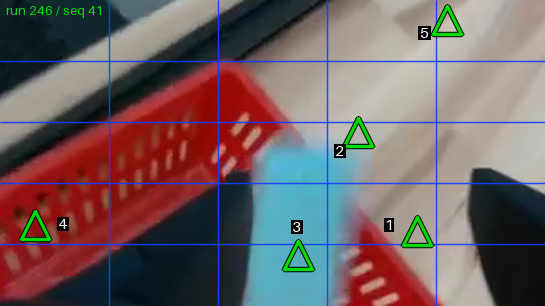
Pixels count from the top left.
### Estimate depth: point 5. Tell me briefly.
304 mm, roughly.

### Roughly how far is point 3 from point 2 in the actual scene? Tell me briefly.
approx 109 mm

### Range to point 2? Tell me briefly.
Depth: 261 mm.

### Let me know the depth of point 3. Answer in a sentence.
The depth is 166 mm.

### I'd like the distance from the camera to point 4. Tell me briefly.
About 181 mm.

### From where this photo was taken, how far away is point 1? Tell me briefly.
Depth: 251 mm.

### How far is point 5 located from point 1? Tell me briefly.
~131 mm

